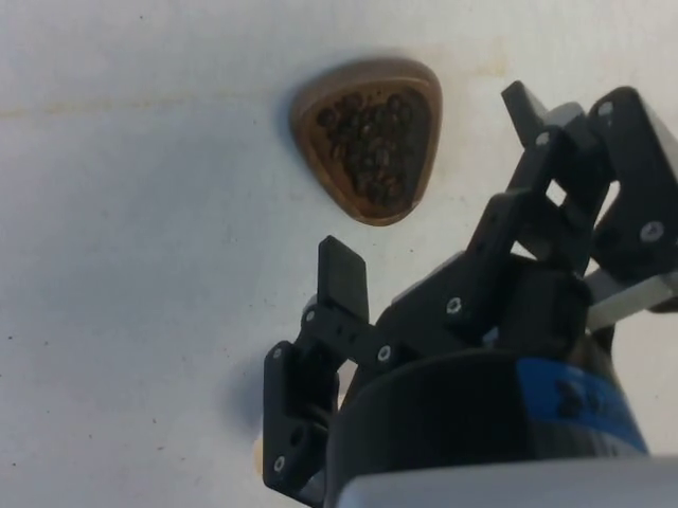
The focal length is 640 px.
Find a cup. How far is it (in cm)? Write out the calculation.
Position in the image: (370, 138)
Endpoints: (366, 59), (366, 223)
Size in pixels = 223 - 59 = 164 px
True size ≈ 8.8 cm
Depth = focal length · true size / size in pixels = 640 · 8.8 / 164 = 34.3 cm
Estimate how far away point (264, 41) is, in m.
0.308
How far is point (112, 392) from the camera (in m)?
0.449
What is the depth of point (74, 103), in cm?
31.7
